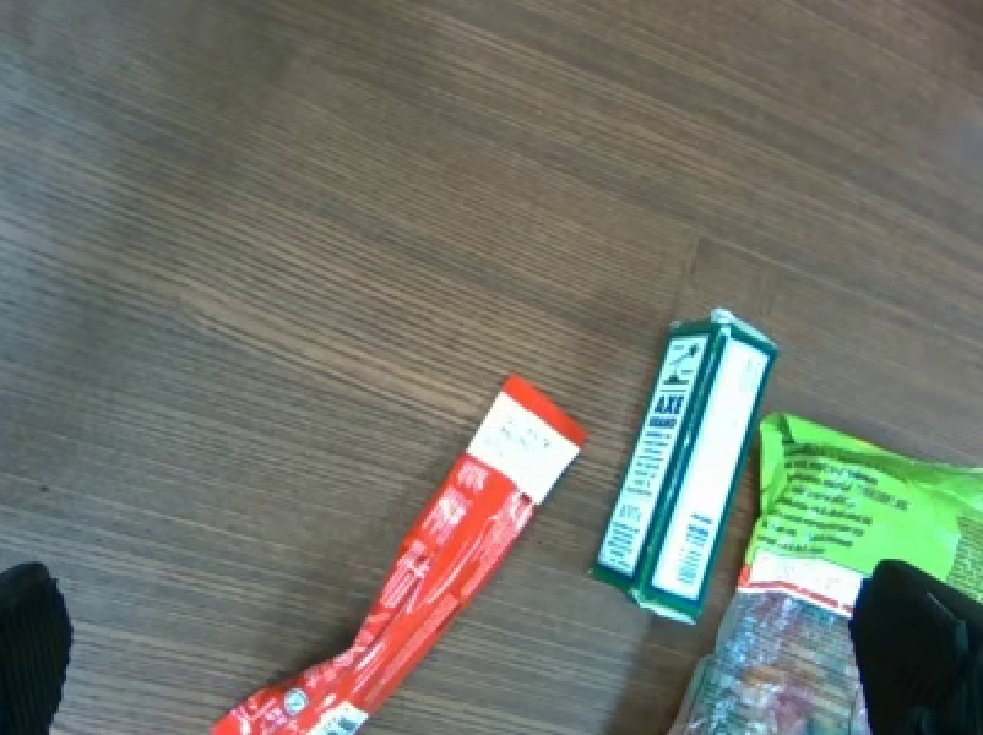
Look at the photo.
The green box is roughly 3 centimetres across.
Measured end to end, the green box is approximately 10 centimetres.
